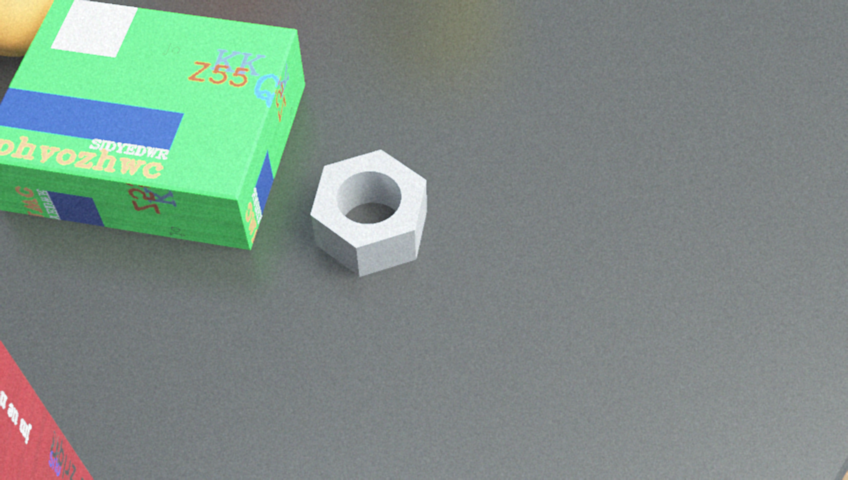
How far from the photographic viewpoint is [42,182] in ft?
1.150

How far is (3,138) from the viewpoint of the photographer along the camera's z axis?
1.149 feet

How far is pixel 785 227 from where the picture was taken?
0.364m

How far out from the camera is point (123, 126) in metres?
0.352

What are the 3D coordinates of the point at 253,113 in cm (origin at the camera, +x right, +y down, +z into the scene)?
(-5.3, -3.9, 35.4)

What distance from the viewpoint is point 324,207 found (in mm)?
349

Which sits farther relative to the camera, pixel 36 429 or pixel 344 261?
pixel 344 261

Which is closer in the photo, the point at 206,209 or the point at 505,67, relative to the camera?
the point at 206,209

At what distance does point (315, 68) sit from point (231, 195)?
3.25 inches

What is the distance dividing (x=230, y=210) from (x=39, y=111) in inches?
2.75

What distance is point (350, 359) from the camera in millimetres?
340

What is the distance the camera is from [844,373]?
335 millimetres

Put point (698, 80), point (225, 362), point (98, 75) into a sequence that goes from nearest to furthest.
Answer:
1. point (225, 362)
2. point (98, 75)
3. point (698, 80)

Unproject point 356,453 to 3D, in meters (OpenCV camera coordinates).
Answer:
(-0.019, 0.060, 0.323)

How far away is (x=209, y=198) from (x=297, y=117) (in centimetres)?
6.2

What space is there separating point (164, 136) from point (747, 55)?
0.203 metres

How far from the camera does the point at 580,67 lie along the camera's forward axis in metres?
0.401

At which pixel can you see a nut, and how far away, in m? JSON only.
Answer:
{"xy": [360, 189], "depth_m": 0.364}
